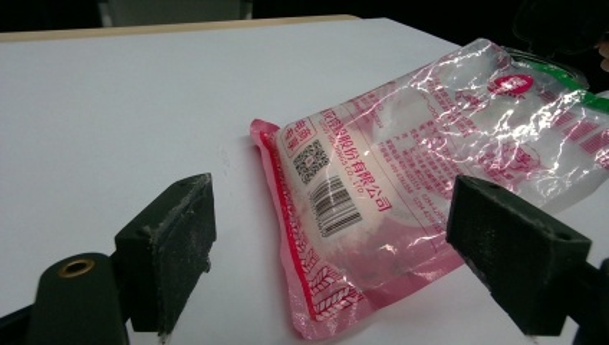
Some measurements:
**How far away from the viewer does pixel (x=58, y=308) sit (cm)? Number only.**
4.9

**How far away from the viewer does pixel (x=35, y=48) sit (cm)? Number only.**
31.1

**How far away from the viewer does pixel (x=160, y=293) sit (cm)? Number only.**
6.5

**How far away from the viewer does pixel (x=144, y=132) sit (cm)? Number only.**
23.9

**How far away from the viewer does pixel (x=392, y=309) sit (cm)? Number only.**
16.3

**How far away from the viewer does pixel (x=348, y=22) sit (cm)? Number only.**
60.5

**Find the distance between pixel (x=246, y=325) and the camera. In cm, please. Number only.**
14.4

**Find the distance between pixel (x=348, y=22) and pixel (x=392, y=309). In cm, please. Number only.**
57.5

